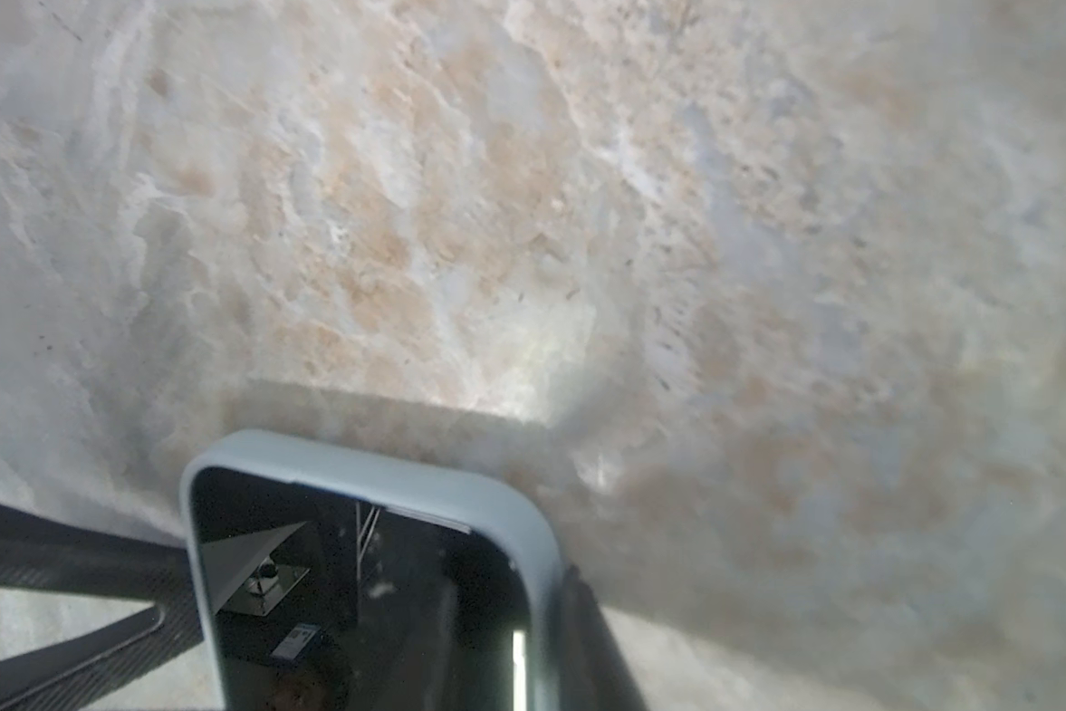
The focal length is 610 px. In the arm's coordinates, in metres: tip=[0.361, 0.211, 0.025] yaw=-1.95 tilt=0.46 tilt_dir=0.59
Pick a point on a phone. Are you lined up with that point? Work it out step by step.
Phone: at (379, 571)
Spot straight below the gripper: (498, 617)
Gap right in the picture ≈ -0.021 m
Gap up in the picture ≈ 0.002 m
Picture right, in the arm's axes = (cos(yaw), sin(yaw)) = (cos(-1.95), sin(-1.95)) = (-0.370, -0.929)
Picture up, in the arm's axes = (-sin(yaw), cos(yaw)) = (0.929, -0.370)
Move = gap right × picture right + gap up × picture up = -0.021 × (-0.370, -0.929) + 0.002 × (0.929, -0.370) = (0.010, 0.019) m
Goal = tip + move = (0.361, 0.211) + (0.010, 0.019) = (0.371, 0.230) m
Length of the move = √(0.010² + 0.019²) = 0.021 m
Lined up (within 0.02 m)? 0.021 ≥ 0.02, so no
